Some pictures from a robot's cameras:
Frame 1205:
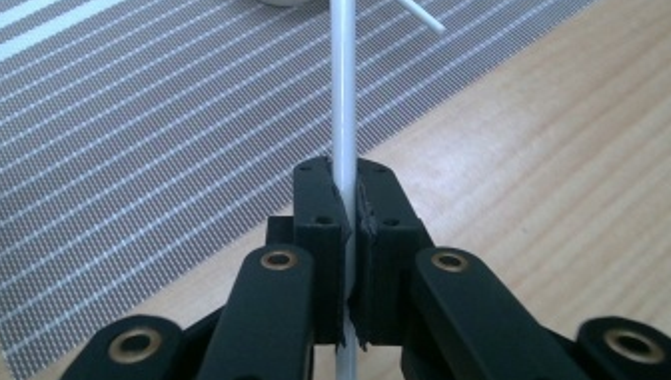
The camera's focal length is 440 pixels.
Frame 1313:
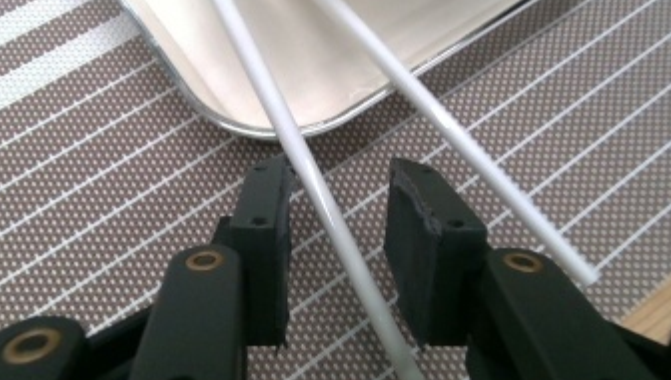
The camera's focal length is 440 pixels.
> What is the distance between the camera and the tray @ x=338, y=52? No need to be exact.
14 centimetres.
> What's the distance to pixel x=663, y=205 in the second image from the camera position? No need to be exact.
13 centimetres.
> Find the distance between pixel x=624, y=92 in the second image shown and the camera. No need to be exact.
14 centimetres.
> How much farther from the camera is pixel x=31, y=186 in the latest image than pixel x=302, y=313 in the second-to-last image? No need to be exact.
6 centimetres.
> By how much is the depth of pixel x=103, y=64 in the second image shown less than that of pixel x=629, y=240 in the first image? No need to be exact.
3 centimetres.
